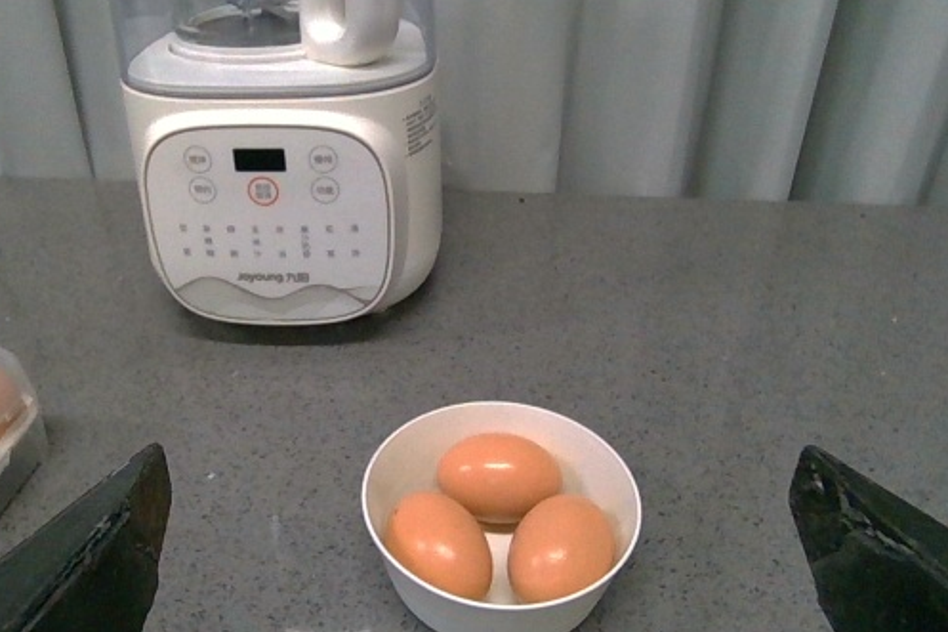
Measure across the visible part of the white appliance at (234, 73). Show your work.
Actual size ≈ 18.6 cm
Edges: (122, 79), (433, 65)
Size in pixels = sqrt((433 - 122)^2 + (79 - 65)^2) = 311 px
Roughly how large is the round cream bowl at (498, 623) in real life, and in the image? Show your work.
Actual size ≈ 11.6 cm
Edges: (389, 436), (600, 597)
Size in pixels = sqrt((600 - 389)^2 + (597 - 436)^2) = 265 px
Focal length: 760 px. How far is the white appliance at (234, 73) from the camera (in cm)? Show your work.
Depth = focal length * actual size / size in pixels = 760 * 18.6 / 311 = 45.5 cm
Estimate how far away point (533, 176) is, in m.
0.73
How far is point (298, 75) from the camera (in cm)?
43.2
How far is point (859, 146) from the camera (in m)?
0.70
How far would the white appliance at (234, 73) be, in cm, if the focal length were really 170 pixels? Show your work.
Depth = focal length * actual size / size in pixels = 170 * 18.6 / 311 = 10.2 cm
